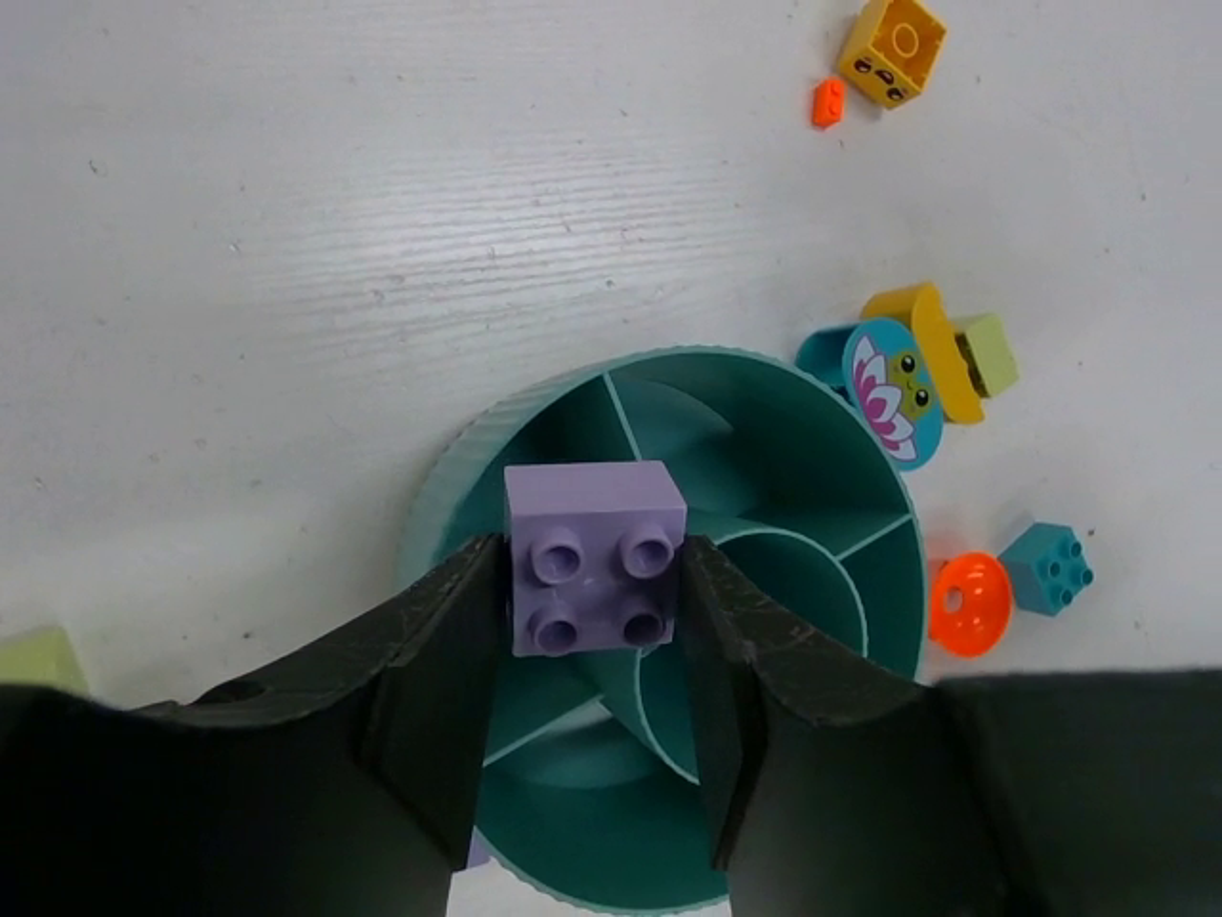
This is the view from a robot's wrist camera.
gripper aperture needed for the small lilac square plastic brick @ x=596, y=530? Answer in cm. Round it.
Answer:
3 centimeters
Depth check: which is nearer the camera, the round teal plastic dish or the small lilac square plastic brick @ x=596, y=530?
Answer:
the small lilac square plastic brick
